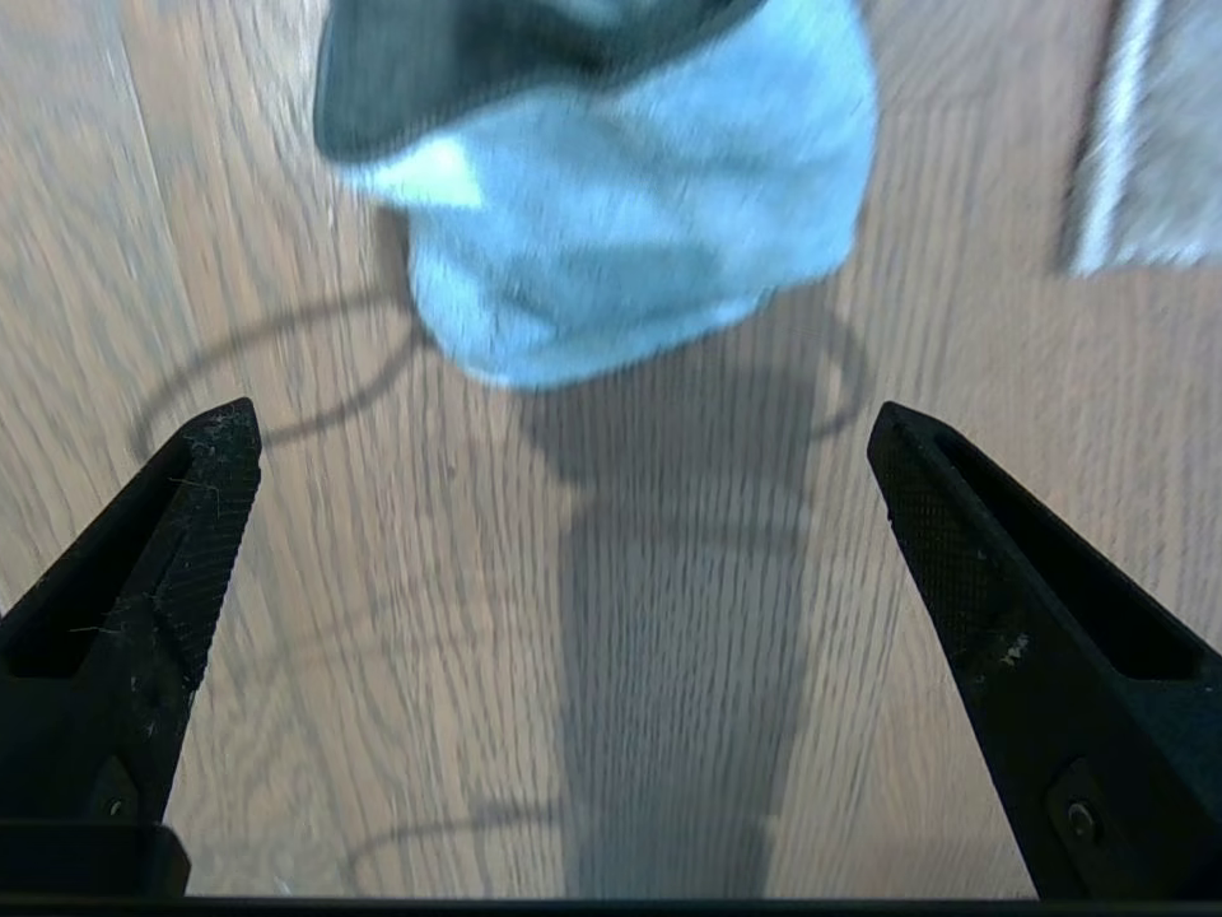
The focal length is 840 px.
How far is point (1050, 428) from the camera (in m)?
0.289
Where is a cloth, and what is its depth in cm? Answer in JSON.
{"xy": [614, 144], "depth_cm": 19.1}
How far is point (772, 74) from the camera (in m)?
0.175
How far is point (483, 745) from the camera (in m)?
0.378
